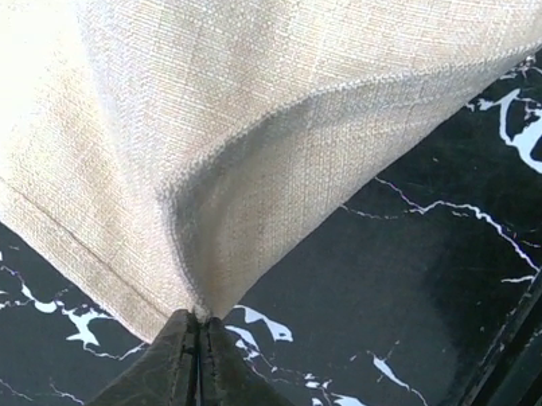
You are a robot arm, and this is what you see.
The image puts the spot at pixel (476, 74) at a depth of 17cm.
Relative to the camera, the spot at pixel (361, 246) sits at a depth of 21cm.
Relative to the camera, the spot at pixel (285, 293) sits at a depth of 22cm.
